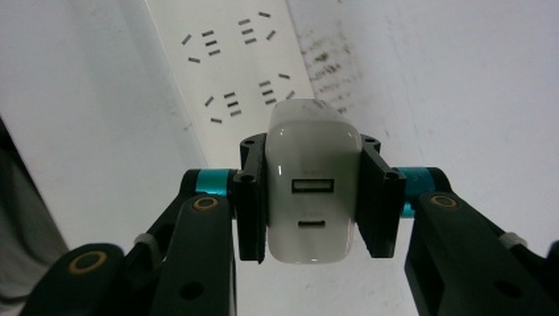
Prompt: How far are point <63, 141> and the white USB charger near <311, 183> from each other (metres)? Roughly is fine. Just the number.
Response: 0.21

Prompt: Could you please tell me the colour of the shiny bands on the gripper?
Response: Teal blue

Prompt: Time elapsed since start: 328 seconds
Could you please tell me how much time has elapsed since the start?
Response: 328 seconds

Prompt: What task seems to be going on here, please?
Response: The gripper seems to be picking up or moving a small charger.

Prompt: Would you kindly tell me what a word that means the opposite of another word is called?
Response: It is called an antonym.

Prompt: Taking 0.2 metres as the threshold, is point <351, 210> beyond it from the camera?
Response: Nope.

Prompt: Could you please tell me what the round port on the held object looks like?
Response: Its ports are slots, not round.

